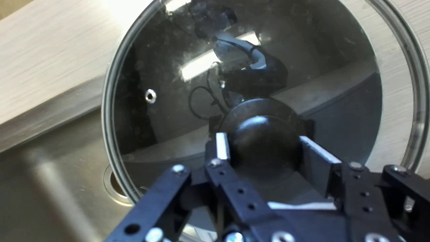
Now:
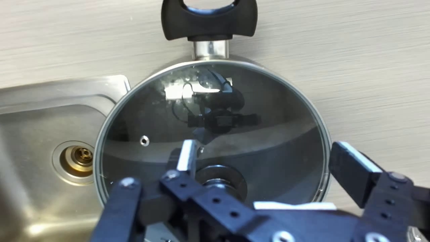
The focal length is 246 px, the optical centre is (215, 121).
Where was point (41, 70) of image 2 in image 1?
[58, 81]
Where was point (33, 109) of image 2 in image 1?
[61, 122]
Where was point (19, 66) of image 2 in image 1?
[40, 83]
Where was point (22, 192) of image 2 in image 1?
[85, 222]
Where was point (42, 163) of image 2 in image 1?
[96, 189]
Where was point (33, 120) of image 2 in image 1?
[80, 149]
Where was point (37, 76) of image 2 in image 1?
[57, 88]
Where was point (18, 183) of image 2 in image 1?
[81, 213]
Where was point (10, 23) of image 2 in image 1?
[24, 44]
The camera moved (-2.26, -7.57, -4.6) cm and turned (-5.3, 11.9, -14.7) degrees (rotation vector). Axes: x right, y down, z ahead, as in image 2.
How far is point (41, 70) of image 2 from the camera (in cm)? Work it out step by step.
Same point in image 1: (58, 81)
Lens distortion: small
Corrected for the turn = (58, 81) rotated by (5.3, -11.9, 14.7) degrees = (-9, -6)
Shift in y = -6 - 70 = -76 px
Pixels from centre = -6 - 121 = -127 px
Depth = (focal length * move down - pixels from centre * move ahead) / shift = (246 * (-7.57) - (-127) * (-4.6)) / (-76) = (-1862.22 - 584.2) / (-76) = -2446.42 / (-76) = 32.2 cm
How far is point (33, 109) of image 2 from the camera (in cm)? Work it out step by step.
Same point in image 1: (61, 122)
Lens distortion: small
Corrected for the turn = (61, 122) rotated by (5.3, -11.9, 14.7) degrees = (-15, 43)
Shift in y = 43 - 109 = -66 px
Pixels from centre = 43 - 121 = -78 px
Depth = (focal length * move down - pixels from centre * move ahead) / shift = (246 * (-7.57) - (-78) * (-4.6)) / (-66) = (-1862.22 - 358.8) / (-66) = -2221.02 / (-66) = 33.7 cm
